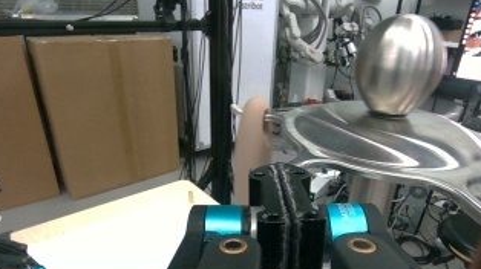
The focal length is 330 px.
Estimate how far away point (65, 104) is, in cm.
179.3
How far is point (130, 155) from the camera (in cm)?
214.6
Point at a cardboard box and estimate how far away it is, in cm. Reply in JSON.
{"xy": [104, 75], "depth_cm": 186.4}
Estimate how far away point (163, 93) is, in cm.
212.7
